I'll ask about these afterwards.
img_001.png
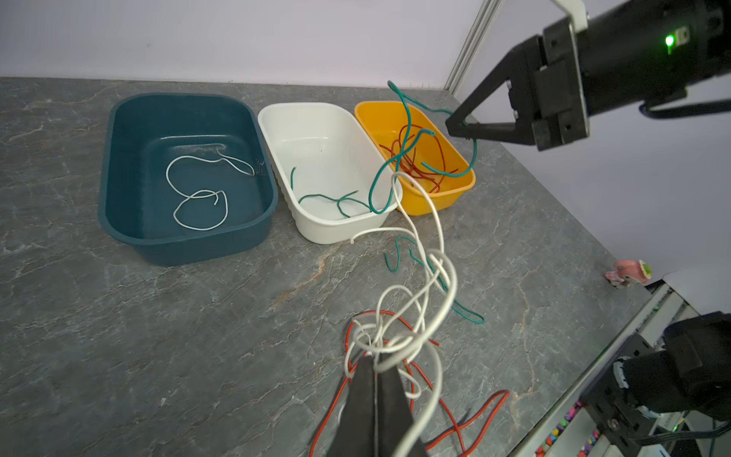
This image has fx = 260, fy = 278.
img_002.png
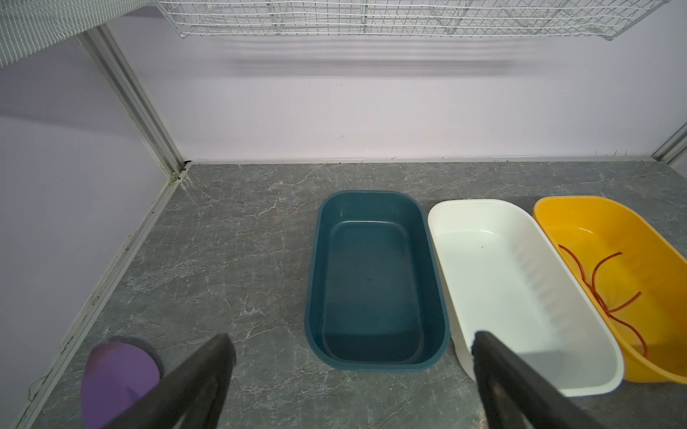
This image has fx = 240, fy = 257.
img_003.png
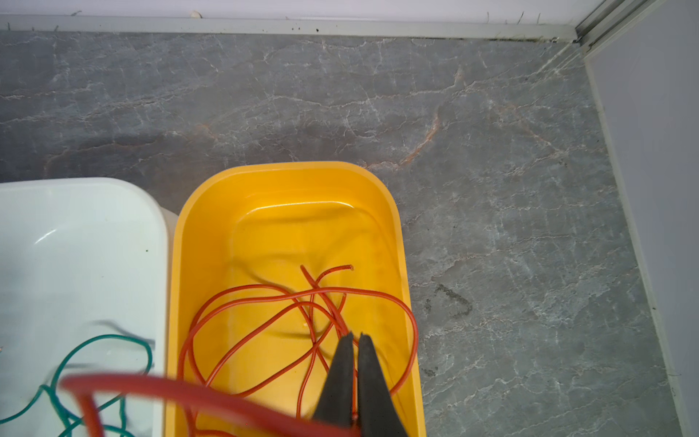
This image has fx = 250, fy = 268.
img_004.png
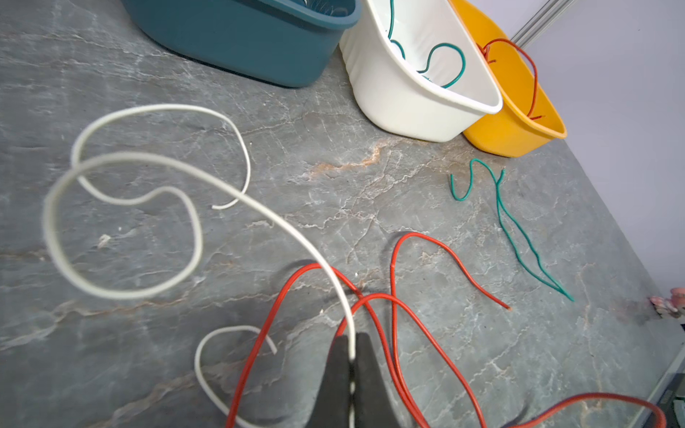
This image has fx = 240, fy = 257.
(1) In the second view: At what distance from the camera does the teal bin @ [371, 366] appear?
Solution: 24.4 cm
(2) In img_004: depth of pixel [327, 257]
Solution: 16.4 cm
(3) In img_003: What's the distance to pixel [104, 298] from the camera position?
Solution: 21.5 cm
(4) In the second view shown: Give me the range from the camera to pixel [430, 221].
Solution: 36.6 cm
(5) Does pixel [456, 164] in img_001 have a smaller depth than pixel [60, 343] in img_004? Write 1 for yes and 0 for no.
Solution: 0
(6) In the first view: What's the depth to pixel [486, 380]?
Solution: 31.9 cm
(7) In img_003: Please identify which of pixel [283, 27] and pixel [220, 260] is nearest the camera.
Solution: Pixel [220, 260]
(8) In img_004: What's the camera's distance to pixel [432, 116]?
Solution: 22.5 cm
